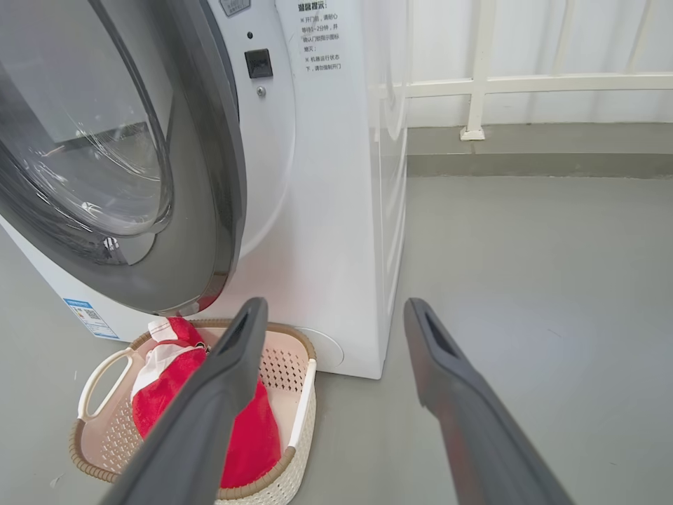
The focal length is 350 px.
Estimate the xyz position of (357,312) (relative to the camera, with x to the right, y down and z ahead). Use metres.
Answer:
(0.027, 0.077, 0.443)

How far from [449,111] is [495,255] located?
609 millimetres

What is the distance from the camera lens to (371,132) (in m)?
0.313

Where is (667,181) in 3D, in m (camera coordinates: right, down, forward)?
(0.901, -0.194, 0.935)

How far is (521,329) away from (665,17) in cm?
100.5

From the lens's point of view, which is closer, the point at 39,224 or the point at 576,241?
the point at 39,224

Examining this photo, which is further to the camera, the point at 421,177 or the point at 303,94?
the point at 421,177

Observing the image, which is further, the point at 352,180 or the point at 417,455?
the point at 417,455

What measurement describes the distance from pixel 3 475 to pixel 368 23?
0.795m

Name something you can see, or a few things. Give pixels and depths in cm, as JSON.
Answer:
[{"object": "white railing", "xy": [577, 83], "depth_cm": 99.6}]

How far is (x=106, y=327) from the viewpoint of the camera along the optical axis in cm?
63.6

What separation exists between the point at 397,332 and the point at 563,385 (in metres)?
0.256

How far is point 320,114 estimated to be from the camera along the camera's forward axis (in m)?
0.299

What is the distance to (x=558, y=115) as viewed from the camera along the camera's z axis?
115.9cm

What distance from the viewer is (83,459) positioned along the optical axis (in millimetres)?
382

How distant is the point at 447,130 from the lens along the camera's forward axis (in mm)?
1179

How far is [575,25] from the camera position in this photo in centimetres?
96.1

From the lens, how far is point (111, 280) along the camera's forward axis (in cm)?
42.8
